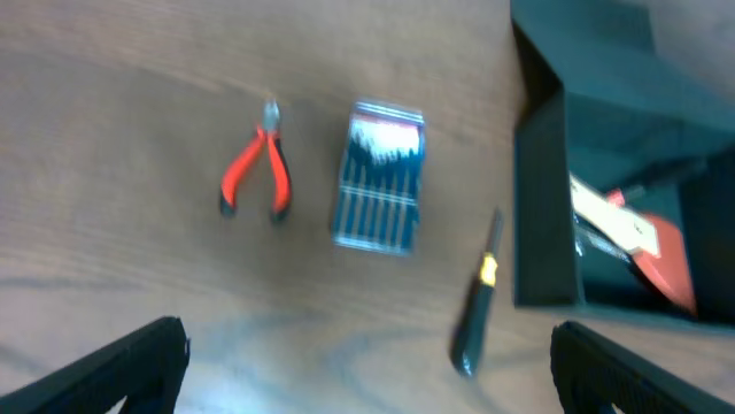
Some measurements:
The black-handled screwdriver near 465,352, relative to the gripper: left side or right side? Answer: right
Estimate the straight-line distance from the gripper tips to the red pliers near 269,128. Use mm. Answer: 273 mm
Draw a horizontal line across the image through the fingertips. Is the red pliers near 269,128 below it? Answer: no
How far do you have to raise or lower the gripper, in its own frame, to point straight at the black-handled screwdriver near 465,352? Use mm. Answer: 164 mm down
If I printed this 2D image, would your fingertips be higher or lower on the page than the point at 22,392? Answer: higher
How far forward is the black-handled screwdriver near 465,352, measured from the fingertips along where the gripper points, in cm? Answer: 14.7 cm
